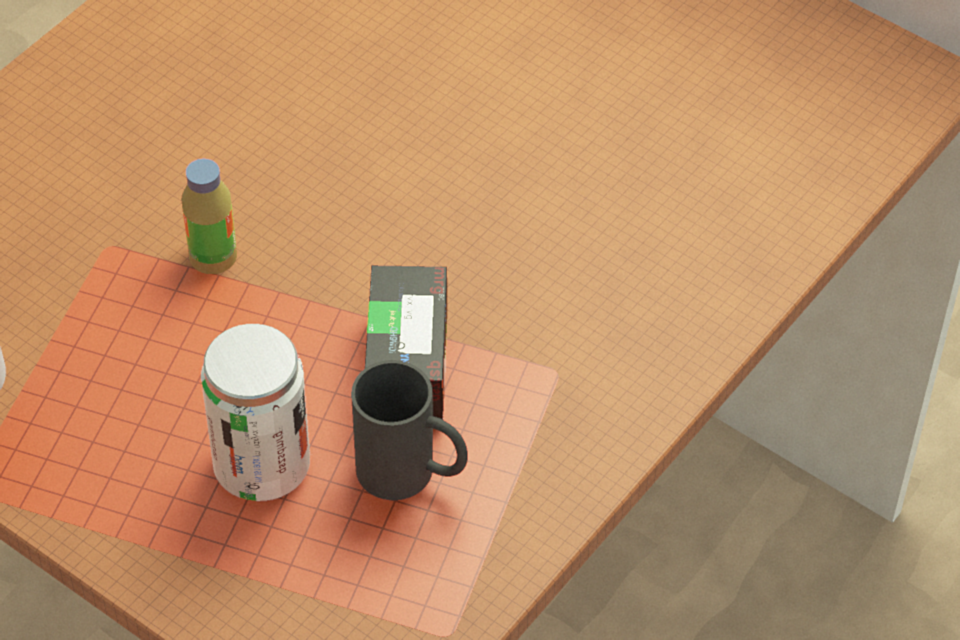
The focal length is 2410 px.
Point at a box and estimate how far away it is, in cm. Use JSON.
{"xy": [410, 322], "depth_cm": 210.2}
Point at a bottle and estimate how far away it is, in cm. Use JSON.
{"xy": [208, 219], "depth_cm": 216.5}
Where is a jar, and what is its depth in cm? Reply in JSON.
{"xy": [256, 412], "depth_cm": 196.6}
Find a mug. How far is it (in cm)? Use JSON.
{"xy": [401, 445], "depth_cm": 200.9}
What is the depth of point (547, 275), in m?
2.228
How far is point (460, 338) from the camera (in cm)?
218.2
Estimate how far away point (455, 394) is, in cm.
214.2
